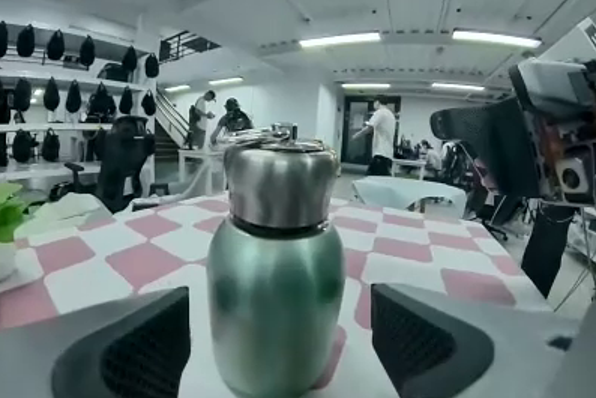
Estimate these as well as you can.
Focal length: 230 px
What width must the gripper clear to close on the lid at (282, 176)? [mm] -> 44 mm
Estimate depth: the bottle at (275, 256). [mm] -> 87 mm
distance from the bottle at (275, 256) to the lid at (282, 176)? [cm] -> 3.2 cm
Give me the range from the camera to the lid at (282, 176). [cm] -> 8.4 cm
